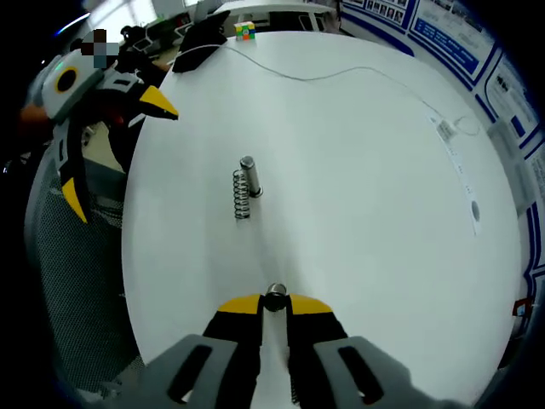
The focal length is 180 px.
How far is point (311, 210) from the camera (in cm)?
18.3
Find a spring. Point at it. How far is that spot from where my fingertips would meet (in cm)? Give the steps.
Where the fingertips would meet: pixel (281, 293), depth ≈ 12.5 cm
Spring: pixel (241, 192), depth ≈ 18.3 cm
Forward = object depth - fingertip depth = 18.3 - 12.5 = 5.8 cm
Right of the fingertips ≈ -4.0 cm
Down from the fingertips ≈ -8.1 cm
Total distance = √(forward² + right² + down²) = √(5.8² + (-4.0)² + (-8.1)²) = 10.7 cm
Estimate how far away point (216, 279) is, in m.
0.16
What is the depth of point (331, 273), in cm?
16.4
